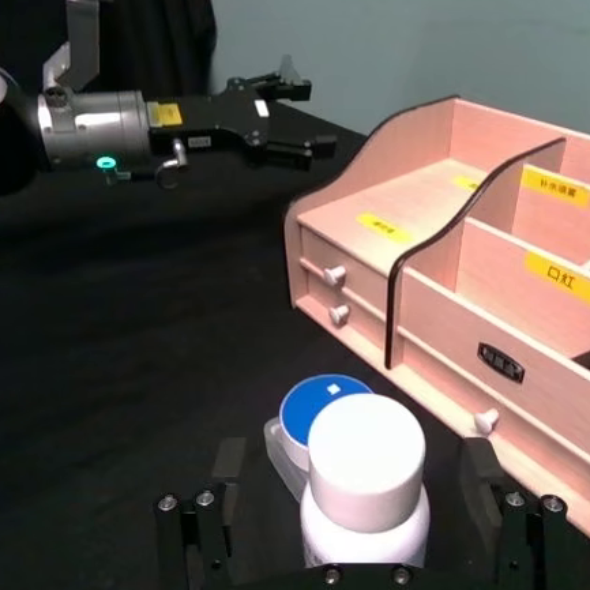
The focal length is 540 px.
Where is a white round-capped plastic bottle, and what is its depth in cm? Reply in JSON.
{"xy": [365, 510], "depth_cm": 15.6}
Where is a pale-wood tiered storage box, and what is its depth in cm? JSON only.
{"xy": [477, 224], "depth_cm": 34.5}
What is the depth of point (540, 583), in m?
0.12
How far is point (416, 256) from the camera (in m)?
0.34
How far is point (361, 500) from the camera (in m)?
0.15
